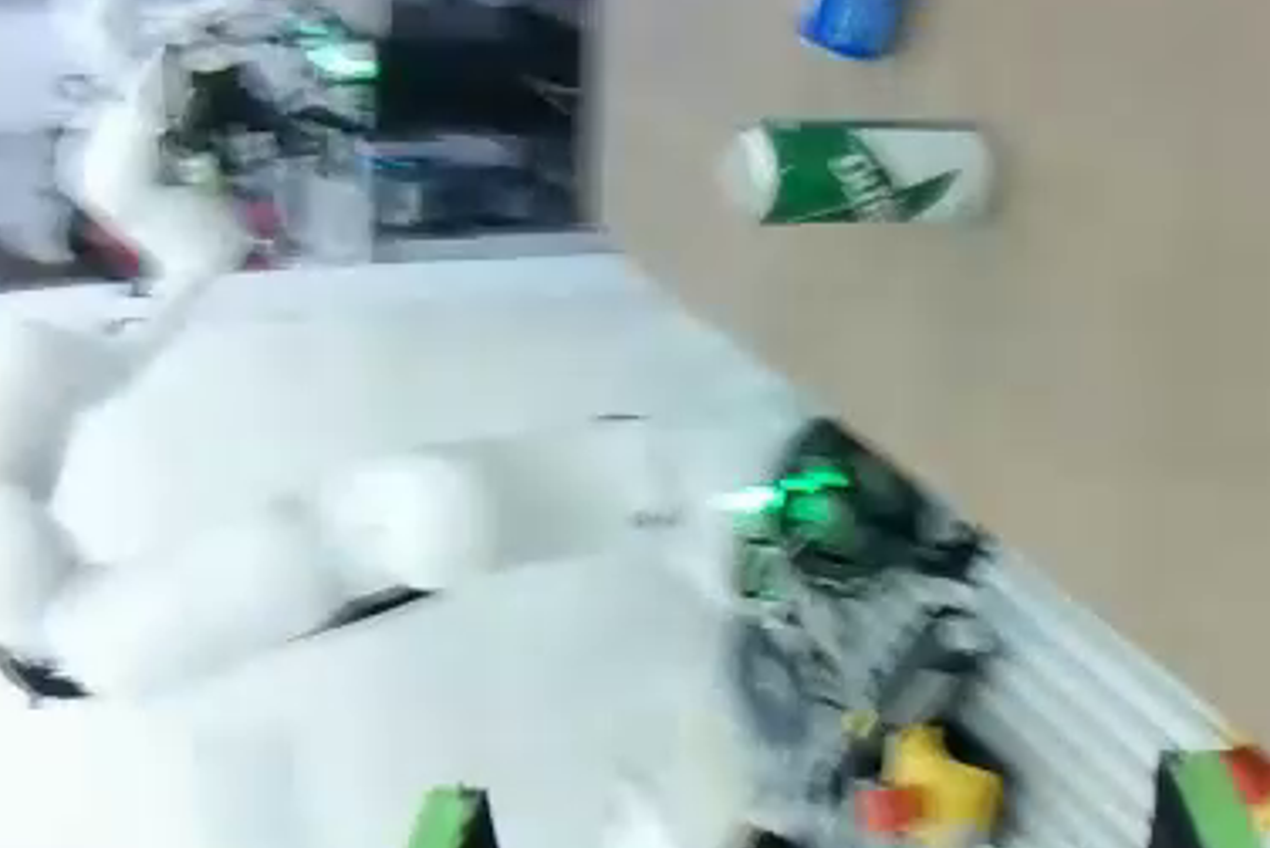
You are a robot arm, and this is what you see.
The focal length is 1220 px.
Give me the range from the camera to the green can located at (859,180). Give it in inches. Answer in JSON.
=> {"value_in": 22.8}
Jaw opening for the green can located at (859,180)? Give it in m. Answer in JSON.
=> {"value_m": 0.051}
